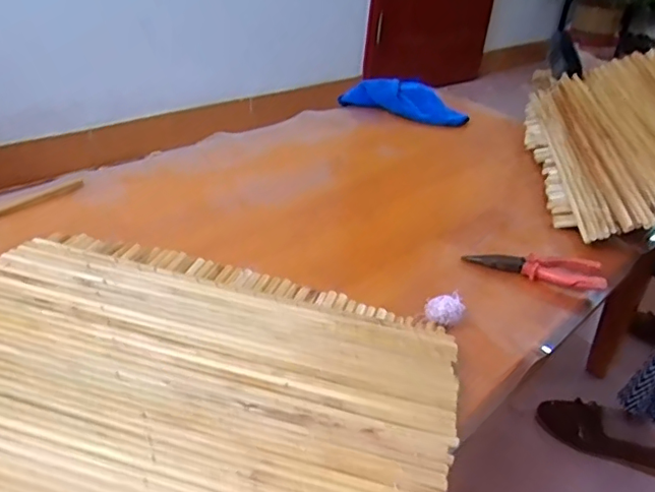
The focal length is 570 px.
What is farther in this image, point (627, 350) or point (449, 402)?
point (627, 350)

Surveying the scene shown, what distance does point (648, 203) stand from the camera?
27.38 inches

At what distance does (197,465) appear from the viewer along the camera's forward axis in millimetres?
396

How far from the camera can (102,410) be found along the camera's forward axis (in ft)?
1.403

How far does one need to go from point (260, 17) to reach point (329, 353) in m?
1.861

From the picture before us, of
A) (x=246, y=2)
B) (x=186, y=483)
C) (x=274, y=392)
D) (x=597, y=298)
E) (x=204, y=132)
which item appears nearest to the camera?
(x=186, y=483)

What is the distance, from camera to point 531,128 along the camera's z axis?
99.3 centimetres

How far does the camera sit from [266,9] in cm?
207.8

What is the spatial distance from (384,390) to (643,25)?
103.41 inches

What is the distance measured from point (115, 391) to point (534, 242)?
19.64 inches

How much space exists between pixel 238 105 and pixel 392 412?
1.538 metres

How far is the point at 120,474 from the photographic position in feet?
1.261

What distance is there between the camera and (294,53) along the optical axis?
2124mm

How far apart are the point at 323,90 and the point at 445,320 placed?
1.487 meters

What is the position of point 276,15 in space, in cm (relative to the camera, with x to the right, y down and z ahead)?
(-18.6, -83.3, 207.2)

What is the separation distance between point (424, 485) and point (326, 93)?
1.659 meters

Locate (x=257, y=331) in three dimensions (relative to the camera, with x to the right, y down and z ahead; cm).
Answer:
(-6.2, 7.7, 51.3)

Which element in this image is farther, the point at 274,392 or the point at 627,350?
the point at 627,350

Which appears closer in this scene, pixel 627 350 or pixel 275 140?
pixel 275 140

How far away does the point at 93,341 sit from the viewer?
1.590 ft

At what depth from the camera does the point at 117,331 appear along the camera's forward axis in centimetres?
49.8

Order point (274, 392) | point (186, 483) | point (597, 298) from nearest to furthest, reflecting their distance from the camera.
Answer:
point (186, 483)
point (274, 392)
point (597, 298)

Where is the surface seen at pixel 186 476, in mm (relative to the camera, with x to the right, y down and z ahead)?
(-95, 156, 388)
